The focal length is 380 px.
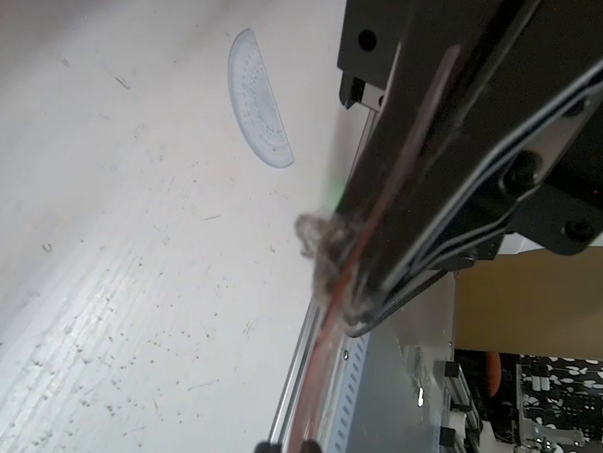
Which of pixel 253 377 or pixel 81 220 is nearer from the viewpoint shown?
pixel 81 220

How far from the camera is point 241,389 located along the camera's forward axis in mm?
262

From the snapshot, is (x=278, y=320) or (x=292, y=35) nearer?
(x=278, y=320)

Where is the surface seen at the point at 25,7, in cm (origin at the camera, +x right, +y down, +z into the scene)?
(-12.2, -9.0, 16.8)

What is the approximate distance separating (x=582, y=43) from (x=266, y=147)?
0.832 feet

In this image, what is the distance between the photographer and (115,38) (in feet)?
0.672

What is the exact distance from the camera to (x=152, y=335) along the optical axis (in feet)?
0.677

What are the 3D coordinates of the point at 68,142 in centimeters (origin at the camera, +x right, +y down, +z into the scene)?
(-11.0, -3.7, 17.8)

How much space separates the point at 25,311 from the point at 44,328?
0.011 metres

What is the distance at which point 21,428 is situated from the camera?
0.150 meters

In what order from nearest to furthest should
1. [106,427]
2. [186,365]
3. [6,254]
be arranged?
[6,254] < [106,427] < [186,365]

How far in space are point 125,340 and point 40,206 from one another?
0.239 ft

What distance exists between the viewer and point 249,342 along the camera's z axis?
0.274 meters

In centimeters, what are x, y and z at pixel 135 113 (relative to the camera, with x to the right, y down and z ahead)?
(-9.2, -5.8, 21.1)

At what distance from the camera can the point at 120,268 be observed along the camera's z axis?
0.637ft

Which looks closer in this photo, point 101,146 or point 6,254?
point 6,254

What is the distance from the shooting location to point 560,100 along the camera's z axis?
0.251 feet

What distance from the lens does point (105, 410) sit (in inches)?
7.08

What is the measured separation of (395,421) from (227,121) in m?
0.418

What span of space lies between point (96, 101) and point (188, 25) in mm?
92

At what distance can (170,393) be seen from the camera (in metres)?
0.212

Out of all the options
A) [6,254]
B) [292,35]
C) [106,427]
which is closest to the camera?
[6,254]

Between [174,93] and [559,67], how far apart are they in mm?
210
